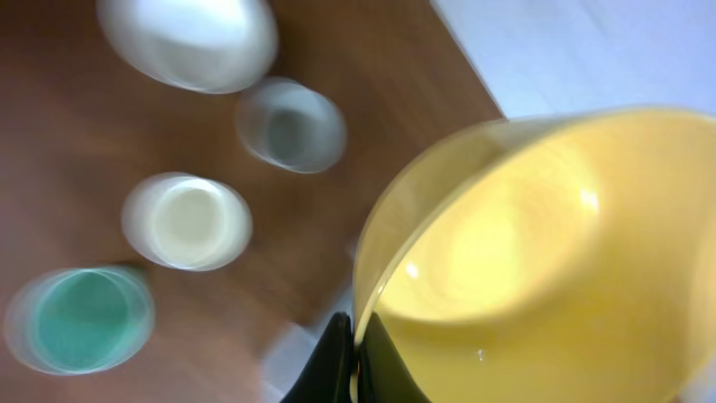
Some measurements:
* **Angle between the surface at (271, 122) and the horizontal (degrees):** 1 degree
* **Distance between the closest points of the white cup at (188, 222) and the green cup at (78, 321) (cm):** 1.5 centimetres
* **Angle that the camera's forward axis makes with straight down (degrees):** 24 degrees
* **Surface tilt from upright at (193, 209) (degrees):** 89 degrees
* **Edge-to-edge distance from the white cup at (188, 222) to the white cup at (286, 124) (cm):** 4.5 centimetres
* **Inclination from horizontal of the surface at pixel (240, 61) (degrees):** 1 degree
